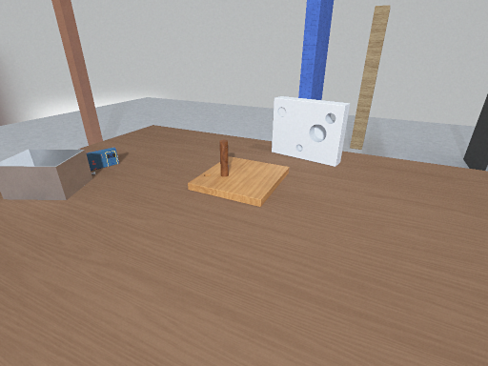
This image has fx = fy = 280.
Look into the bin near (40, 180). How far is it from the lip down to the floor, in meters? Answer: ~0.05 meters
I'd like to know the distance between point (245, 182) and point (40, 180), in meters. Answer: ~0.26 meters
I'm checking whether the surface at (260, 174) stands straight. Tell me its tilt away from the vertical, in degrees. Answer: ~90°
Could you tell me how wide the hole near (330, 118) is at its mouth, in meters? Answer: ~0.02 meters
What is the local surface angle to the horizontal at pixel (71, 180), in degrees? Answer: ~90°
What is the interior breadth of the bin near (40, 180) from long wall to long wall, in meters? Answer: ~0.06 meters
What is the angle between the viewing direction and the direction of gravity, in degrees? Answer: ~64°
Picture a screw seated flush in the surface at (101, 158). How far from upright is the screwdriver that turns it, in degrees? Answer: ~90°
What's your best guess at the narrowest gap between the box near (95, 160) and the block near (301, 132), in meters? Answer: ~0.28 meters
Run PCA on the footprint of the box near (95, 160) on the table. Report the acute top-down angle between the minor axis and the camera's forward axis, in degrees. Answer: ~43°
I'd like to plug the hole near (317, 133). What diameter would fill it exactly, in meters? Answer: ~0.03 meters
